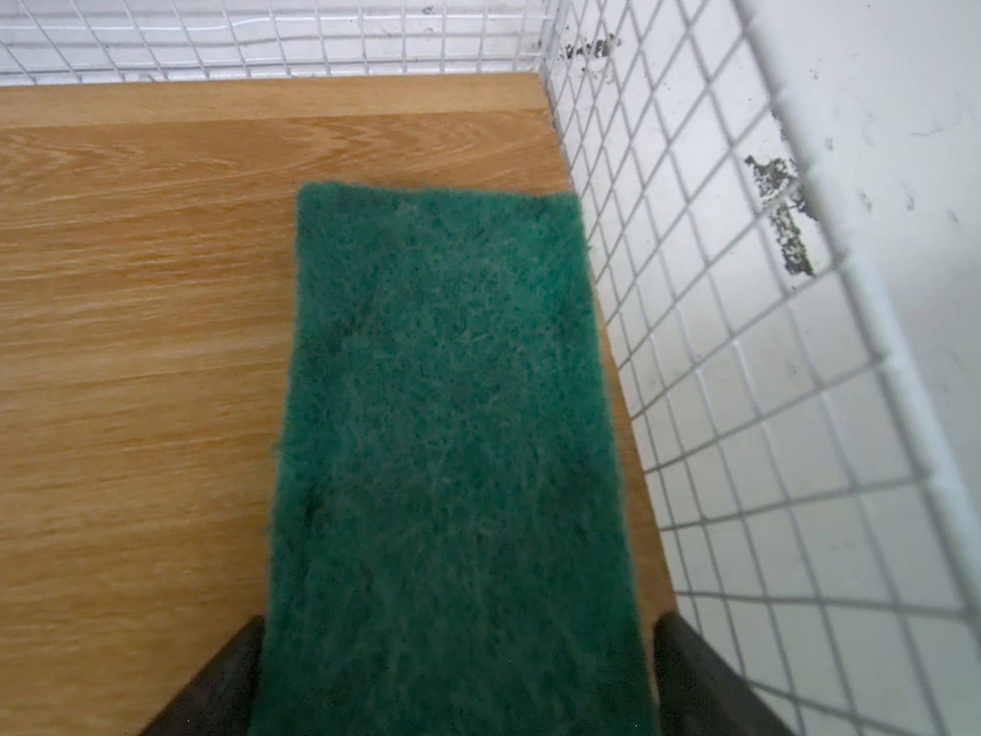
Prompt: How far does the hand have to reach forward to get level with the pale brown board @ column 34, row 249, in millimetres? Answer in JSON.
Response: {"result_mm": 63}

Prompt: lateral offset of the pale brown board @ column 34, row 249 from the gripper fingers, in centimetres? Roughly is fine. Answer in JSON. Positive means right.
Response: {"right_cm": -11}

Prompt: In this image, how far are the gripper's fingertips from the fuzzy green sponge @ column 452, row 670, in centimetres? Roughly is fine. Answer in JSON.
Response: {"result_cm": 1}

